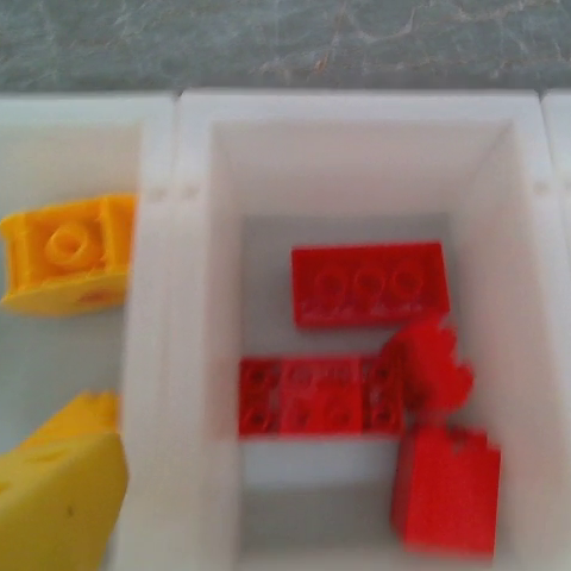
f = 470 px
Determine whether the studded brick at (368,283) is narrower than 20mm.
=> Nope
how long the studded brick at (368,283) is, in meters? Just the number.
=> 0.064
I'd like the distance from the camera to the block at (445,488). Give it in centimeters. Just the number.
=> 16.6
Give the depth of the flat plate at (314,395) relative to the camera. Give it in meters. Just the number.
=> 0.180
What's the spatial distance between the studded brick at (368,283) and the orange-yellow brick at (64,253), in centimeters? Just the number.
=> 11.6
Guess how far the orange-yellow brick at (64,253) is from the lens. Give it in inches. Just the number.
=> 6.8
